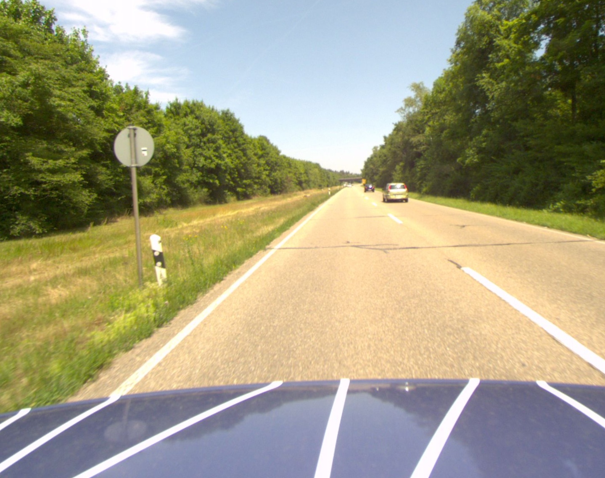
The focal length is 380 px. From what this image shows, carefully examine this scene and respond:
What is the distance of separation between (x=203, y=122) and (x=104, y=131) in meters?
22.3

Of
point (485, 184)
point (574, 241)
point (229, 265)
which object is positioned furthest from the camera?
point (485, 184)

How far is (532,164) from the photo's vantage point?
68.9 feet

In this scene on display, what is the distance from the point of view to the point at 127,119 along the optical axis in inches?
1140

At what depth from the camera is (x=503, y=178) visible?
2198 centimetres

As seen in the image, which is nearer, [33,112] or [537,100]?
[33,112]

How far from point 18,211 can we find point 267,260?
72.6 feet

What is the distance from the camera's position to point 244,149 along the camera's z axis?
6023 cm

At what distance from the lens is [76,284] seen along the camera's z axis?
876 cm

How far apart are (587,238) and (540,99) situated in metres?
21.3

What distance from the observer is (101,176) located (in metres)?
25.2

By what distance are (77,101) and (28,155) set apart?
5.40m

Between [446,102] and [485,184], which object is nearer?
[485,184]

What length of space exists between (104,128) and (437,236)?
24.9 m

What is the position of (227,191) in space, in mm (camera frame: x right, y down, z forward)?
(-10667, -7158, 57150)

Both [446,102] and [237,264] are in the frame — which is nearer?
[237,264]

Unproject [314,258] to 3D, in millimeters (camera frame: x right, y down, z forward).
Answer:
(323, 420, 8726)

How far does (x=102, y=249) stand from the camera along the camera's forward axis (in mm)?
14645

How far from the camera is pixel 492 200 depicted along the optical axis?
2282 centimetres

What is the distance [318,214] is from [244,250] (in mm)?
12096

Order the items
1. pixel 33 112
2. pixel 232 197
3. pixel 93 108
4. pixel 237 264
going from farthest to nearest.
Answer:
pixel 232 197 → pixel 93 108 → pixel 33 112 → pixel 237 264

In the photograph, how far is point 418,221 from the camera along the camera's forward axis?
15473 mm

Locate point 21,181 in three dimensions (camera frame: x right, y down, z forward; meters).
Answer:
(-13.01, -2.82, 19.39)
